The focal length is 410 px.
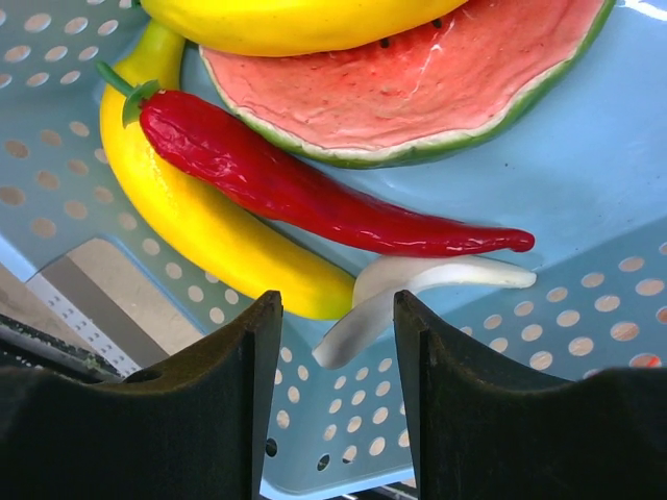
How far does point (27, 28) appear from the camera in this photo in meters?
0.128

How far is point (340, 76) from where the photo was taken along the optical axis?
14.6 centimetres

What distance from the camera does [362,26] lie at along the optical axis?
4.94 inches

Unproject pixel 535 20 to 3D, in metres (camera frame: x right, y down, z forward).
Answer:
(0.060, -0.072, 0.124)

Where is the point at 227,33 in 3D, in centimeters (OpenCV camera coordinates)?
(-3.8, -7.4, 13.6)

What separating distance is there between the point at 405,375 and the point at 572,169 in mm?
113

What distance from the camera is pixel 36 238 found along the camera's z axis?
0.485ft

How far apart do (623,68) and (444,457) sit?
152 mm

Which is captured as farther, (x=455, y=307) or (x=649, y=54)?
(x=455, y=307)

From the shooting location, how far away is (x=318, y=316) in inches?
7.79

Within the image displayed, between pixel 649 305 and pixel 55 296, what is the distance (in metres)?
0.214

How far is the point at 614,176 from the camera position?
165 millimetres

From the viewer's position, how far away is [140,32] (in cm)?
16.9

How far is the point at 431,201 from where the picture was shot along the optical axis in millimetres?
185

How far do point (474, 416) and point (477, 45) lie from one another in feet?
0.385

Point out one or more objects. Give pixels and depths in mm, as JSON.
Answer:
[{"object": "red chilli", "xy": [312, 193], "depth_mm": 166}, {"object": "watermelon slice", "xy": [417, 84], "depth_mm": 139}]

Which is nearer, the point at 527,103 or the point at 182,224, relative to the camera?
the point at 527,103

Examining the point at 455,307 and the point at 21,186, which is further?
the point at 455,307
